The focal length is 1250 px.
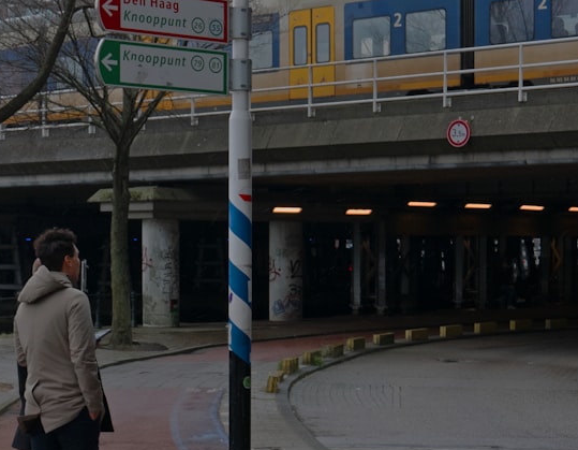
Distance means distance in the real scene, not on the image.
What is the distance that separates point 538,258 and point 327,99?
740 inches

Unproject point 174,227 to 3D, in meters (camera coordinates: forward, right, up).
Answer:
(31.76, -2.88, -0.06)

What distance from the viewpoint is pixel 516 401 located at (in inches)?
686

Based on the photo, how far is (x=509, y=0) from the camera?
2536 cm

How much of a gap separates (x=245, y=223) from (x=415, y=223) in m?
30.2

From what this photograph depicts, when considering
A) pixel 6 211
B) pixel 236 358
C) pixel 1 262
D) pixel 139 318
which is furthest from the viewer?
pixel 1 262

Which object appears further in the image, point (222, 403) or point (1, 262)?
point (1, 262)

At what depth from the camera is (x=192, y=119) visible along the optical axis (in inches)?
1125

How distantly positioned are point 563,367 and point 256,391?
22.6 feet

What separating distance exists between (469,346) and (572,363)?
3.70m

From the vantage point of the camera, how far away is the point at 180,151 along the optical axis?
2849cm

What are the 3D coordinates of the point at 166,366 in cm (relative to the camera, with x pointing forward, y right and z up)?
(2218, -215, -249)

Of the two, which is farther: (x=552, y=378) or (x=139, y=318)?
(x=139, y=318)

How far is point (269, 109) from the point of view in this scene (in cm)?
2625

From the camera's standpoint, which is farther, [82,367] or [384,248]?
[384,248]

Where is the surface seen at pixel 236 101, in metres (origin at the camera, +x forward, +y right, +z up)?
(7.08, -0.29, 0.69)

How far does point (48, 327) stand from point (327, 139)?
1849cm

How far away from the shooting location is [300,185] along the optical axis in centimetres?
3285

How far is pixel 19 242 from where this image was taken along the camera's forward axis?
45.4 meters

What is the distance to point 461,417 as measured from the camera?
15.7 m

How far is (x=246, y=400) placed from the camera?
682cm

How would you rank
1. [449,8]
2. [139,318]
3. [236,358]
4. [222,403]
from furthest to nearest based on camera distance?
[139,318], [449,8], [222,403], [236,358]

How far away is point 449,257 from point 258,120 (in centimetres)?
1814
